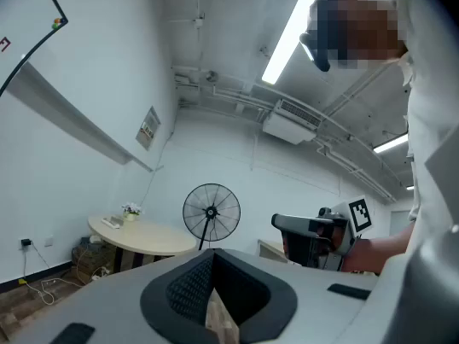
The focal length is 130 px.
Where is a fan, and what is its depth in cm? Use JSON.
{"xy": [212, 204], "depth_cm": 175.1}
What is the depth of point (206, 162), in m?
2.49
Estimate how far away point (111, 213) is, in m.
1.46
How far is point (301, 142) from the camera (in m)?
2.73
